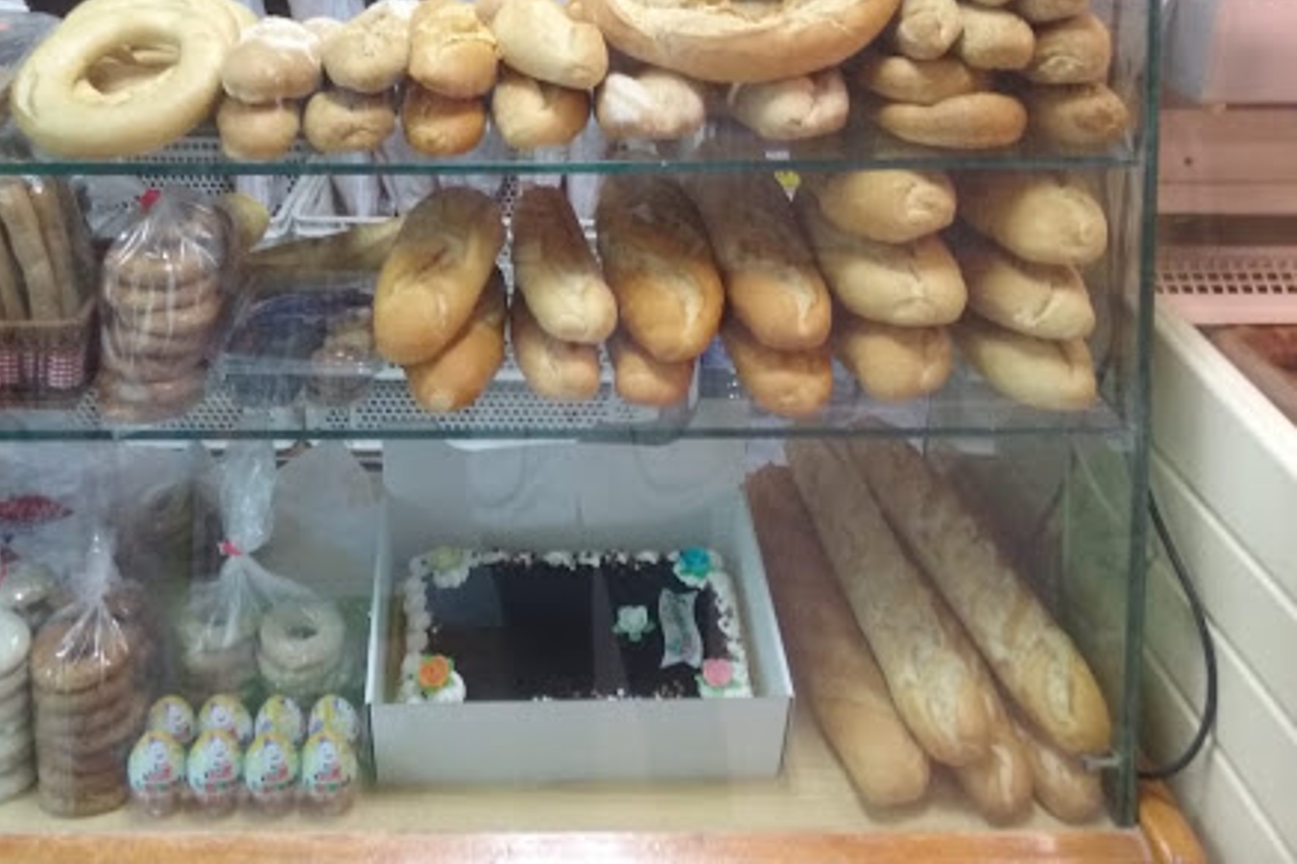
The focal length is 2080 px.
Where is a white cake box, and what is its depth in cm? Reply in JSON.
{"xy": [571, 524], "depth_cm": 190.6}
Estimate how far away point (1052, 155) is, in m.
1.604
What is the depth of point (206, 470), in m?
1.912
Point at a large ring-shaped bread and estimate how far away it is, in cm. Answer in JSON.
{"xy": [719, 22], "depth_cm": 152.0}
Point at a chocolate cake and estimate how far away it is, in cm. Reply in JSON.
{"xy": [571, 627], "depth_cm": 180.8}
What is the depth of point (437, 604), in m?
1.833
